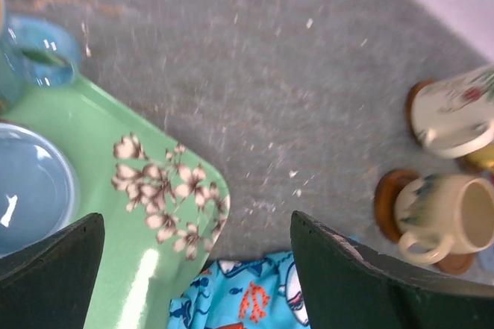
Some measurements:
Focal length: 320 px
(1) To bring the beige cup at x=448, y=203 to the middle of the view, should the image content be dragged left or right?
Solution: Left
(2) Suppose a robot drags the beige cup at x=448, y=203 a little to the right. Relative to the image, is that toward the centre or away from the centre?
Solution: Away from the centre
